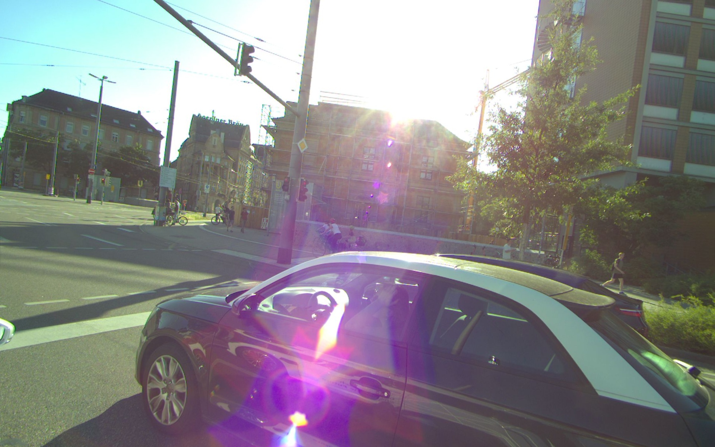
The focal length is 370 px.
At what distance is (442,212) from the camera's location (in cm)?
3706

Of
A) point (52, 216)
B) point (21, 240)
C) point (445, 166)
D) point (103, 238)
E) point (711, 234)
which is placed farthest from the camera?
point (445, 166)

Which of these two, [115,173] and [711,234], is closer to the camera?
[711,234]

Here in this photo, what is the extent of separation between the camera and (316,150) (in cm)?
3826

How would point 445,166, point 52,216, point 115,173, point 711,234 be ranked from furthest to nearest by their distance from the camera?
point 115,173 → point 445,166 → point 711,234 → point 52,216

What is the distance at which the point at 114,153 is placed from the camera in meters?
72.3

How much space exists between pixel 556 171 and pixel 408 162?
29.8 metres

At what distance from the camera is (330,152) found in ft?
125

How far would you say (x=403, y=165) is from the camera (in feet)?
120

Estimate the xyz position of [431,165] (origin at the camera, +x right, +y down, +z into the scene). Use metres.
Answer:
(7.48, -6.77, 37.89)

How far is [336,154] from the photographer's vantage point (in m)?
38.2

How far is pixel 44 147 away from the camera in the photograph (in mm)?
62459

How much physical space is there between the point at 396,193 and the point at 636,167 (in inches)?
1204

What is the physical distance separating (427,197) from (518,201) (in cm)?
2829

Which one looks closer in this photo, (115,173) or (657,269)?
(657,269)

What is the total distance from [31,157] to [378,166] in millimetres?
65870

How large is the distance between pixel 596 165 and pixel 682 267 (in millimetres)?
23675

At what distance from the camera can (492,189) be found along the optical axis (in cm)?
999

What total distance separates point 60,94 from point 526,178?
96.1 metres

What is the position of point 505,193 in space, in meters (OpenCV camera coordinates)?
(4.16, -1.10, 10.40)

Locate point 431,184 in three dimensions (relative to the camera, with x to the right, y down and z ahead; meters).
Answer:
(7.37, -4.85, 37.48)

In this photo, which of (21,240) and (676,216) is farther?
(676,216)

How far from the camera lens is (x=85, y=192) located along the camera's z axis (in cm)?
7122
